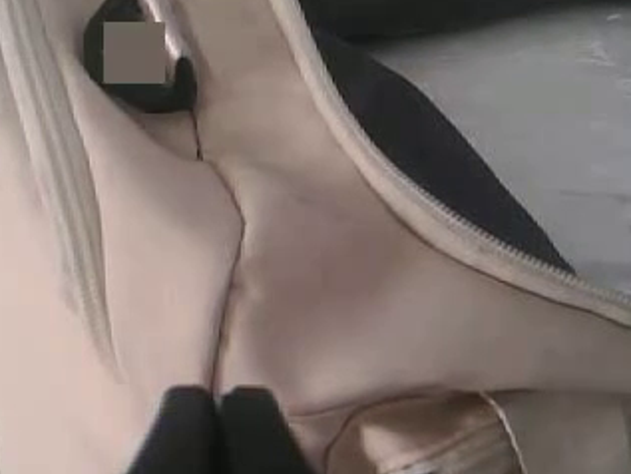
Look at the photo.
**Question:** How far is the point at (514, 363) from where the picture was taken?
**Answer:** 0.244 meters

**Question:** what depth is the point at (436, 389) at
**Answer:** 0.241 meters

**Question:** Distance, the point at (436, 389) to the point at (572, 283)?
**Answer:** 0.043 meters

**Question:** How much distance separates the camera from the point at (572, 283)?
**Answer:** 0.251 meters

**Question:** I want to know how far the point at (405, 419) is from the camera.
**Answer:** 0.245 meters

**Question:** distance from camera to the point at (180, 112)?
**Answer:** 0.275 meters

